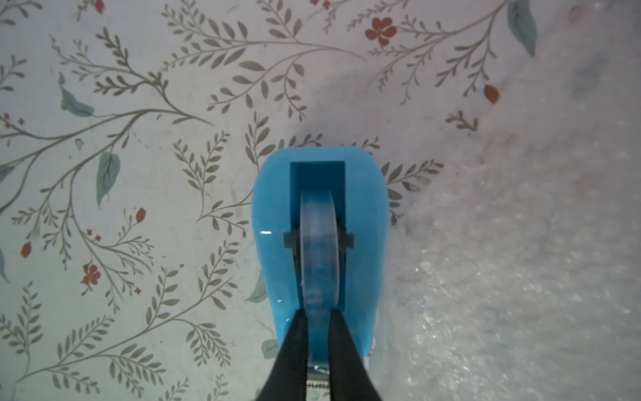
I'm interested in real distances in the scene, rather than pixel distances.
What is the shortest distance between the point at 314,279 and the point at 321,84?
0.096 m

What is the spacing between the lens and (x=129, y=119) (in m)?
0.135

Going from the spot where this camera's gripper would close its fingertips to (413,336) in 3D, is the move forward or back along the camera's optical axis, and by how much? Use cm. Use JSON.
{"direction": "forward", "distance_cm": 3.1}

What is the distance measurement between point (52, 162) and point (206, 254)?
0.114 meters

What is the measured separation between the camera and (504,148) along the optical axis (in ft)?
0.385

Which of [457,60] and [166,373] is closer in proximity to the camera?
[457,60]

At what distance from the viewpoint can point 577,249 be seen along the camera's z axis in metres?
0.117

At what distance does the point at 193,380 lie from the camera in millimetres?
140

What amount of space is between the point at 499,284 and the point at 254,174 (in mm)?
147

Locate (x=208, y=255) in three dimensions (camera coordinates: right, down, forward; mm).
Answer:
(-66, 33, 135)

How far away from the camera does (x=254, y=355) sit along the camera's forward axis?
0.136 m

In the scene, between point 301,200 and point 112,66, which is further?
point 112,66

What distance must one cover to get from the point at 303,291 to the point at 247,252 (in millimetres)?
61

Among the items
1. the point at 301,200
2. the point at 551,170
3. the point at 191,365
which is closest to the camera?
the point at 301,200

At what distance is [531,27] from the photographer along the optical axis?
11.3cm

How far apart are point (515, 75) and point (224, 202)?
17.0 cm

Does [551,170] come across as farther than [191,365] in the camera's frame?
No

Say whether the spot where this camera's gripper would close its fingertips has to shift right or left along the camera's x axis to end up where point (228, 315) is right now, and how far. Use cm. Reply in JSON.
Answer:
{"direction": "left", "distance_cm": 5.5}

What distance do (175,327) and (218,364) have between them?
3.4cm

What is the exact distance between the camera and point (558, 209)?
0.116 m

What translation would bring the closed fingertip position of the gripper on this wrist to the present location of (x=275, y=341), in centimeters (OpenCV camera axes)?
(-2.6, 3.0, 3.9)

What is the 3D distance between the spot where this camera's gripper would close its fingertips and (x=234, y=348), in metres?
0.075

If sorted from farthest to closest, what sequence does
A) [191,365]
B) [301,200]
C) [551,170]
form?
[191,365] → [551,170] → [301,200]

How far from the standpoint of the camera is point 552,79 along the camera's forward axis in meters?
0.114

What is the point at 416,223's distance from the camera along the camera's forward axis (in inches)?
4.85

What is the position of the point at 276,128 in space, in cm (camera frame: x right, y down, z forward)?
(-2.3, -3.6, 12.8)

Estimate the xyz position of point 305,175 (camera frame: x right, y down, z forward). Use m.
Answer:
(-0.005, -0.008, 0.089)
